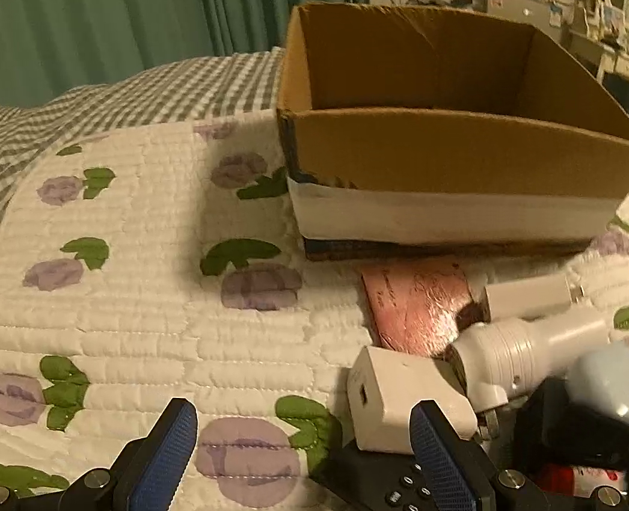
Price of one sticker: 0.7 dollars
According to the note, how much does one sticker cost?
One sticker costs 0.7 dollars.
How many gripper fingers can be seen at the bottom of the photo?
Two
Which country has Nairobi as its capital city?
Kenya
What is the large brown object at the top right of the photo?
An open cardboard box
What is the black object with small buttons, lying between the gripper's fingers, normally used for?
Controlling a device remotely
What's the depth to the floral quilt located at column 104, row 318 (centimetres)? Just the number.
18.5
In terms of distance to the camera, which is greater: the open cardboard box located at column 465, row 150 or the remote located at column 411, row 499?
open cardboard box
